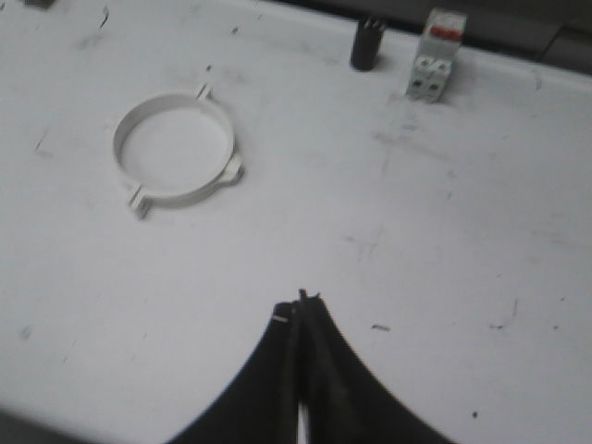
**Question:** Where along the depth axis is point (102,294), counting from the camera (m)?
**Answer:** 0.388 m

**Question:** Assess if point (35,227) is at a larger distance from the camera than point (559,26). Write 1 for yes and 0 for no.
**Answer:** 0

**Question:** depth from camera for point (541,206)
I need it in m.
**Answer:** 0.446 m

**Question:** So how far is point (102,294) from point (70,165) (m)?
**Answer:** 0.143 m

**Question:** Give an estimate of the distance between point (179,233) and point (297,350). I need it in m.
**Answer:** 0.346 m

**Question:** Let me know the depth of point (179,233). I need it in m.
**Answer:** 0.419 m

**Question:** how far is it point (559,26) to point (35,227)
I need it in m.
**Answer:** 0.571 m

